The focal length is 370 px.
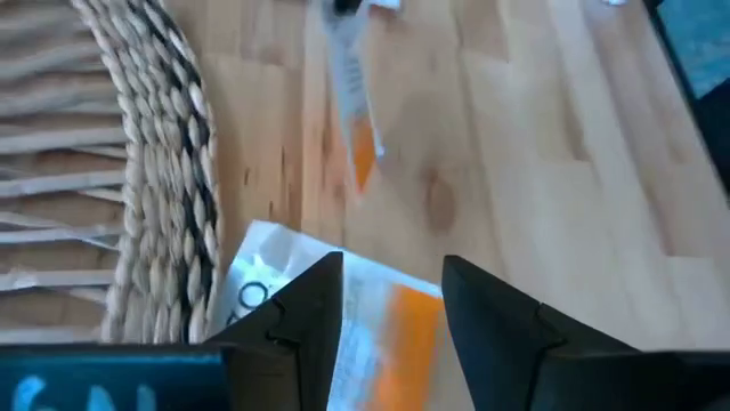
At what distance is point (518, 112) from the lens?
214 millimetres

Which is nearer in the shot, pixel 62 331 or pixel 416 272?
pixel 62 331

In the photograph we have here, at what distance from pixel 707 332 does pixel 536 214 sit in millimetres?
128

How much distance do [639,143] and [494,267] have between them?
0.169 metres

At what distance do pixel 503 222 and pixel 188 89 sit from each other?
149 millimetres

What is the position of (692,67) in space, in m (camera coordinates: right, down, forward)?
(1.508, -0.655, 1.694)

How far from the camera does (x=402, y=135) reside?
175 millimetres

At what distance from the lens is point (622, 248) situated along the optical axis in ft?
0.677

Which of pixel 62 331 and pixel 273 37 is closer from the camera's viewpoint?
pixel 62 331

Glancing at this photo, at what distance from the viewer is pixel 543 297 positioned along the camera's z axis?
0.569 ft

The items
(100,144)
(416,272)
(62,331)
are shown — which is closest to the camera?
(62,331)

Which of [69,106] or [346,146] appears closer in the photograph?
[69,106]

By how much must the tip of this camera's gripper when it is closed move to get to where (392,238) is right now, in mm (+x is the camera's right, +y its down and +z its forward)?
(0, -7, 45)

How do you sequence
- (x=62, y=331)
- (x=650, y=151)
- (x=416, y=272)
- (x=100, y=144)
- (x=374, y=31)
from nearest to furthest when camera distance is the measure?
(x=62, y=331)
(x=100, y=144)
(x=416, y=272)
(x=374, y=31)
(x=650, y=151)

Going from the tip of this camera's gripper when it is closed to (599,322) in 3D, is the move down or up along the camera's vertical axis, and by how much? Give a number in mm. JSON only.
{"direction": "down", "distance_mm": 37}

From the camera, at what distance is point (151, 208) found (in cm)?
12.0

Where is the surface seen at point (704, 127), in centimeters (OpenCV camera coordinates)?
(27.0, -6.6, 29.3)

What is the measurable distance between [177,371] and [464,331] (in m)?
0.071

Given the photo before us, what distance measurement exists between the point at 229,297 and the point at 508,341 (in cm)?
8.8

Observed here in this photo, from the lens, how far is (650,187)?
0.237 meters

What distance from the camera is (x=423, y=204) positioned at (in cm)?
16.6

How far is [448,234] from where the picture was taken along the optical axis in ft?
0.543

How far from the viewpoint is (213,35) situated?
15.6 centimetres

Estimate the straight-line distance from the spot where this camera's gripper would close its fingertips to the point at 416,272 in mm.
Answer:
45

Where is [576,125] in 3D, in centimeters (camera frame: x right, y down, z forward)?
(13.2, -5.3, 23.1)

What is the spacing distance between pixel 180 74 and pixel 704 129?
0.372 m

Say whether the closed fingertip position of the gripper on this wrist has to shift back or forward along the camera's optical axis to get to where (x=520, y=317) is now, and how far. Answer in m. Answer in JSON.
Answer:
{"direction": "back", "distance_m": 0.041}
